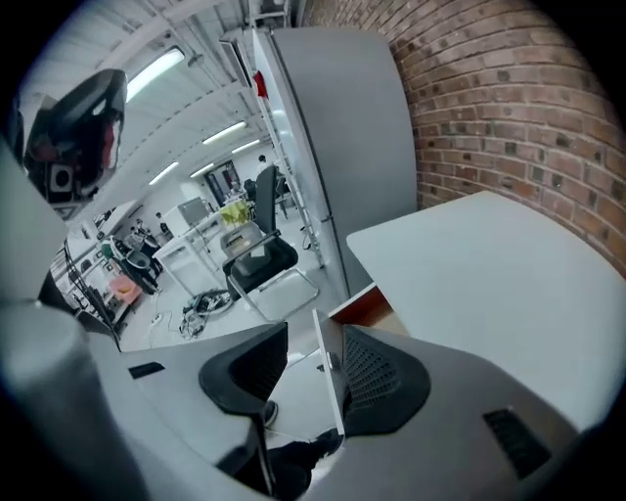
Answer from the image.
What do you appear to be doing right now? I seem to be opening or closing a drawer or door under the white surface.
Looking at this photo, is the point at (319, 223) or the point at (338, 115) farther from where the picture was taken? point at (319, 223)
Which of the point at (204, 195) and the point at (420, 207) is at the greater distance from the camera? point at (204, 195)
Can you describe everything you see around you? My two dark gripper fingers are in front, holding the edge of a thin pale panel, with a white flat surface on the right and a tall grey unit standing against a brick wall. On the left, a bright room stretches back with a black chair, a white table, cables on the floor and assorted equipment. Long ceiling lights run overhead, and there seem to be people in the background.
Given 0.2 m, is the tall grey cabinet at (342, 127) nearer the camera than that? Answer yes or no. no
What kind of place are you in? A cluttered workshop or lab-like office
